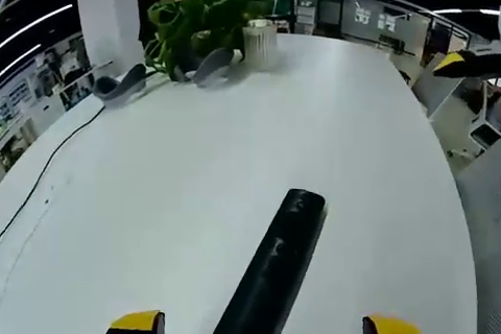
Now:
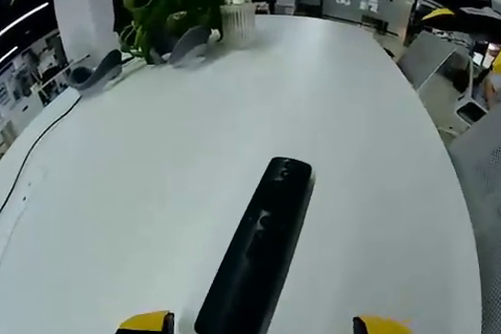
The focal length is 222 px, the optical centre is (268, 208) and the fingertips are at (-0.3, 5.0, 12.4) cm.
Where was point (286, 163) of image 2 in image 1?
[302, 195]
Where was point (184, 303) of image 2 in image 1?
[203, 313]
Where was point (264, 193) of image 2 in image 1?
[280, 223]
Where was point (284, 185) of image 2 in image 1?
[299, 216]
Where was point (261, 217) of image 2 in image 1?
[277, 245]
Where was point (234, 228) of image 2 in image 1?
[253, 252]
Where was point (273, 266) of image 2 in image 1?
[287, 287]
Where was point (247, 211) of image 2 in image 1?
[265, 237]
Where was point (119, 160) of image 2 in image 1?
[144, 176]
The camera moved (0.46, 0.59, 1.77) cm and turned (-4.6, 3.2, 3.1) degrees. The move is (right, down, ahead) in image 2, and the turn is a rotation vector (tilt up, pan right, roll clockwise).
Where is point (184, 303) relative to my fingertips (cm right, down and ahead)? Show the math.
In image 1: (203, 313)
Lens distortion: too large to triangulate
Depth ≈ 13.3 cm
Right of the camera ≈ -5.7 cm
Down from the camera ≈ 6.4 cm
Offset = (right, down, depth) - fingertips = (-5.7, 6.4, 13.3) - (-0.3, 5.0, 12.4) = (-5.4, 1.4, 0.9) cm
Between the fingers? no
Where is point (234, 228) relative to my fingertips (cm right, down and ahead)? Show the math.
In image 1: (253, 252)
Lens distortion: small
With the camera's turn undone = (253, 252) rotated by (4.6, -3.2, -3.1) degrees = (243, 235)
Disparity in x = 243 - 234 = 9 px, too small to triangulate
Depth ≈ 16.6 cm
Right of the camera = (x - centre x) × depth / focal length = (234 - 268) × 16.6 / 222 = -2.5 cm
Down from the camera = (y - centre y) × depth / focal length = (228 - 208) × 16.6 / 222 = 1.5 cm
Offset = (right, down, depth) - fingertips = (-2.5, 1.5, 16.6) - (-0.3, 5.0, 12.4) = (-2.2, -3.5, 4.2) cm
Between the fingers? no
